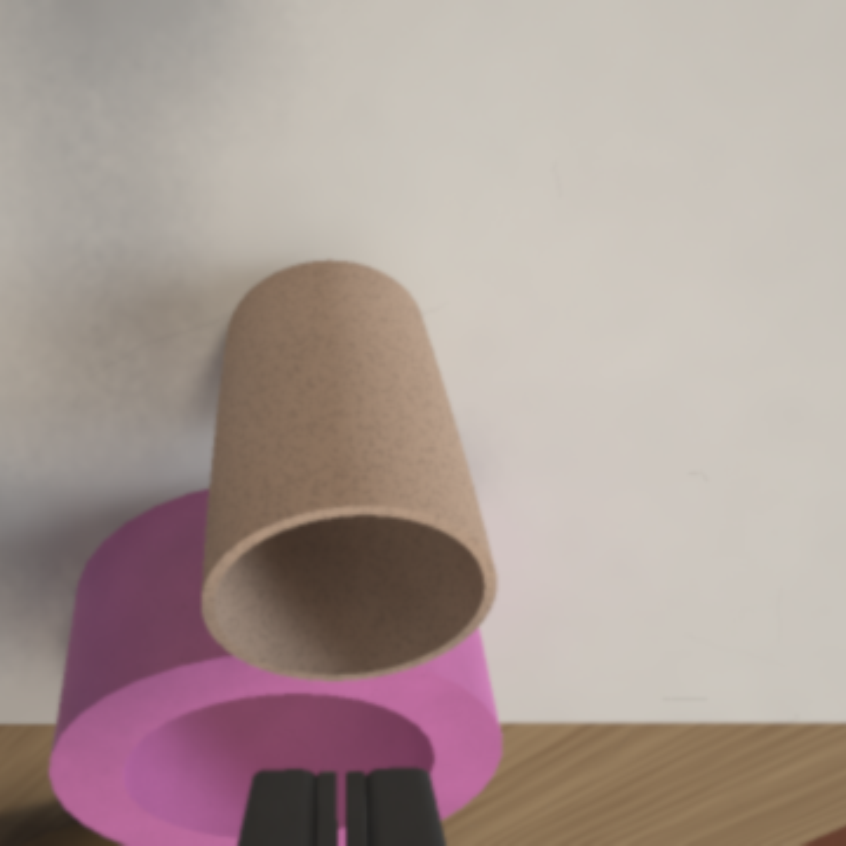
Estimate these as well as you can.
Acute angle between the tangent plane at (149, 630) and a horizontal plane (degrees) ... 90
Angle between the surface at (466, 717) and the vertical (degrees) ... 90
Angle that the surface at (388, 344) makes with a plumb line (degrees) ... 3
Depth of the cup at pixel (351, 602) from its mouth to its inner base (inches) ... 2.4
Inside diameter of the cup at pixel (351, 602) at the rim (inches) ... 1.7
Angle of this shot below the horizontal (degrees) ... 45
